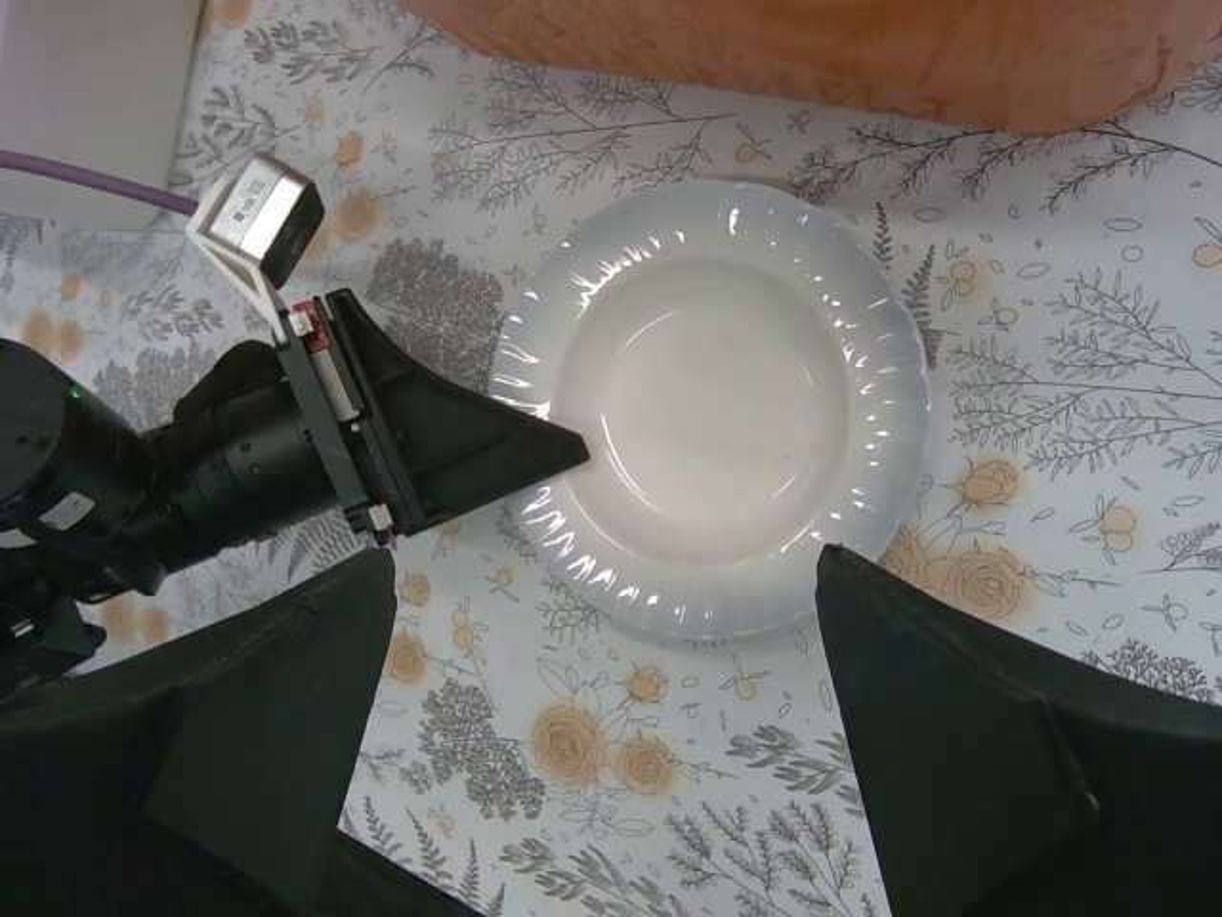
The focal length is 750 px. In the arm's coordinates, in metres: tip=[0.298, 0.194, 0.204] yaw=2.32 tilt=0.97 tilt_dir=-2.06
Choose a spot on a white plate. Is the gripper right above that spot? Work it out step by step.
White plate: at (711, 329)
Where the gripper would land: (795, 522)
Error right in the picture ~ -0.036 m
Error up in the picture ~ 0.082 m
Picture right, in the arm's axes = (cos(yaw), sin(yaw)) = (cos(2.32), sin(2.32)) = (-0.681, 0.732)
Picture up, in the arm's axes = (-sin(yaw), cos(yaw)) = (-0.732, -0.681)
Move = error right * picture right + error up * picture up = -0.036 * (-0.681, 0.732) + 0.082 * (-0.732, -0.681) = (-0.036, -0.082) m
Goal = tip + move = (0.298, 0.194) + (-0.036, -0.082) = (0.262, 0.112) m
Distance to move = sqrt((-0.036)**2 + (-0.082)**2) = 0.090 m
Lined up (within 0.02 m)? 0.090 >= 0.02, so no
